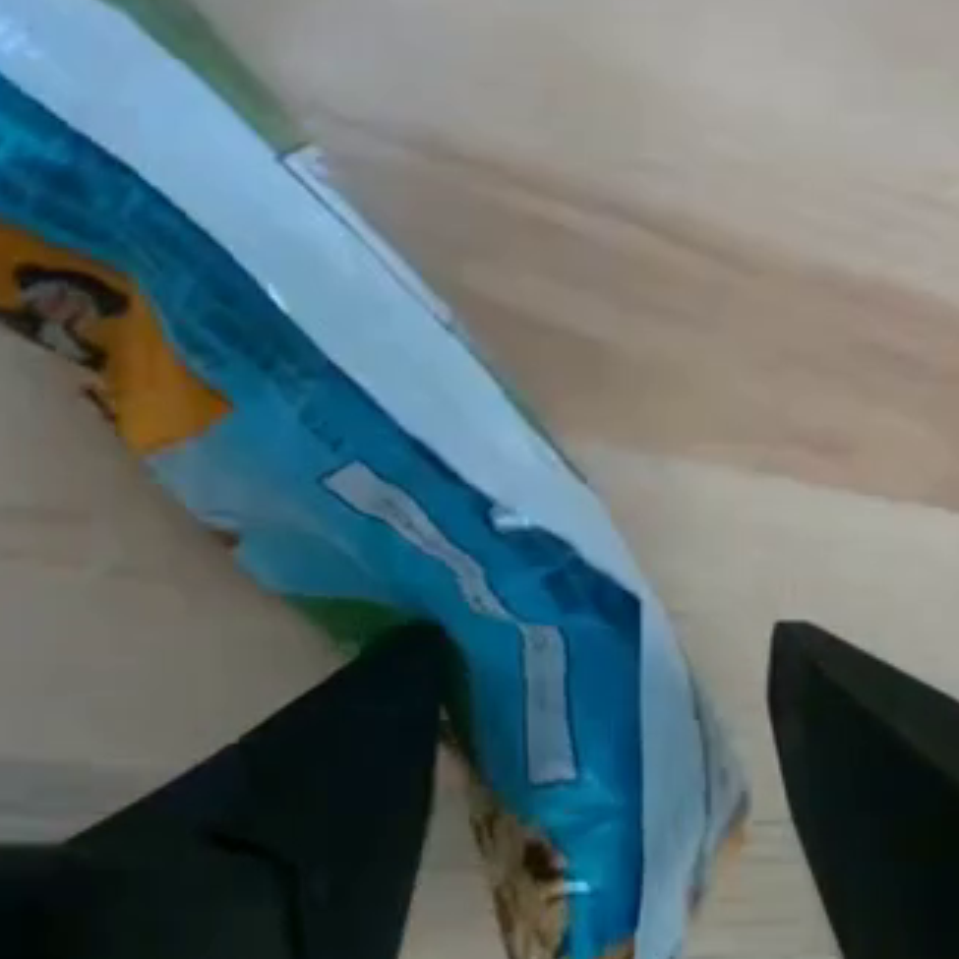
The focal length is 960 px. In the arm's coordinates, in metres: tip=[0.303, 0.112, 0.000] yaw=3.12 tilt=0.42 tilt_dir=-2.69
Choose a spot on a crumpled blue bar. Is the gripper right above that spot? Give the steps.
Crumpled blue bar: pixel (311, 526)
Where the gripper would land: (611, 671)
Error right in the image ≈ -0.033 m
Error up in the image ≈ 0.019 m
Image right, in the arm's axes = (cos(yaw), sin(yaw)) = (cos(3.12), sin(3.12)) = (-1.000, 0.022)
Image up, in the arm's axes = (-sin(yaw), cos(yaw)) = (-0.022, -1.000)
Move = error right × image right + error up × image up = -0.033 × (-1.000, 0.022) + 0.019 × (-0.022, -1.000) = (0.033, -0.020) m
New position = tip + move = (0.303, 0.112) + (0.033, -0.020) = (0.336, 0.092) m
Distance to move = √(0.033² + (-0.020)²) = 0.039 m
Lined up (within 0.02 m)? 0.039 ≥ 0.02, so no
